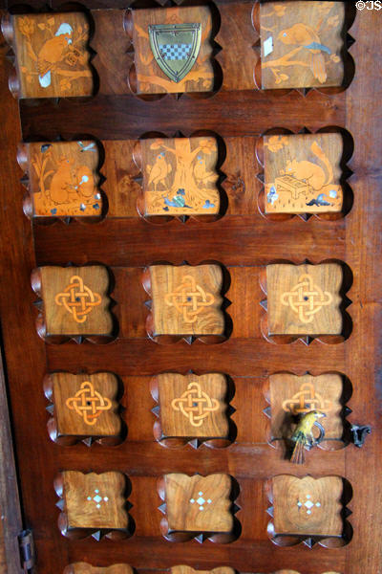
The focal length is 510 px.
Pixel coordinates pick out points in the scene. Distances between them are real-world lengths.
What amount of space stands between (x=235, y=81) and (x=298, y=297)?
425mm

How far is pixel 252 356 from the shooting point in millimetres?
1030

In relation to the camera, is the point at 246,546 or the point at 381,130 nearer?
the point at 381,130

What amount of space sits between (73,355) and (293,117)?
65 centimetres

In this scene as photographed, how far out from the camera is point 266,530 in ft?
3.61

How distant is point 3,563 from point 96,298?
0.63 m

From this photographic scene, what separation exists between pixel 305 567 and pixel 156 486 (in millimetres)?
371

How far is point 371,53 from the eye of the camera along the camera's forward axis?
2.95ft

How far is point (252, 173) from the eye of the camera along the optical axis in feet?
3.17

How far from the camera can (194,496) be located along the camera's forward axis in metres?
1.11

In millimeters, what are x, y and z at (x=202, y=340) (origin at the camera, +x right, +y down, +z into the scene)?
(24, 108, 1033)

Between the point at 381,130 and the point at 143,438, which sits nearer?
the point at 381,130

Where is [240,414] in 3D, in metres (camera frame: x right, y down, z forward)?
(0.10, 0.27, 1.06)

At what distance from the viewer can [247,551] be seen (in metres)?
1.11

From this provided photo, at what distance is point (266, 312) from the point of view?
1.01m

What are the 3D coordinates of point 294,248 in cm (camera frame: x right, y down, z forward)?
(20, -8, 98)

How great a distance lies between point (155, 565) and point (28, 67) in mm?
1093

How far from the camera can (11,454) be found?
112cm

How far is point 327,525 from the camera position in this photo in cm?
109

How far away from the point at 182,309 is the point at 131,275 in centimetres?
13
